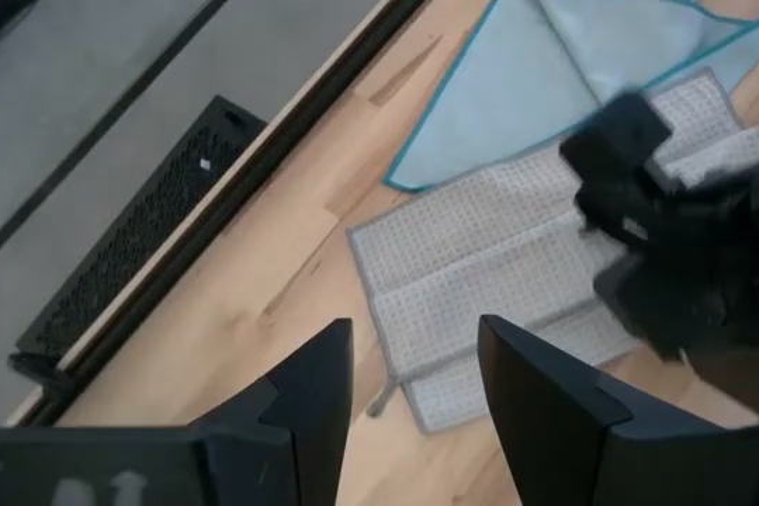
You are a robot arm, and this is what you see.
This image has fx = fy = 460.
**How far are the fingers' ends from the light blue towel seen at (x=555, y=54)? (in mm) Digits only.**
428

